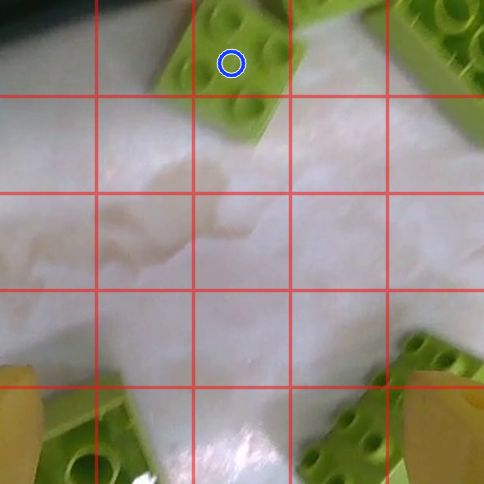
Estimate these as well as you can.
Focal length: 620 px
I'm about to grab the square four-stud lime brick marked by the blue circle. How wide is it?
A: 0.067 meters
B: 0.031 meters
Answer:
B
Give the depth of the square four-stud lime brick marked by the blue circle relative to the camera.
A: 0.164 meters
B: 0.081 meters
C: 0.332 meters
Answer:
A
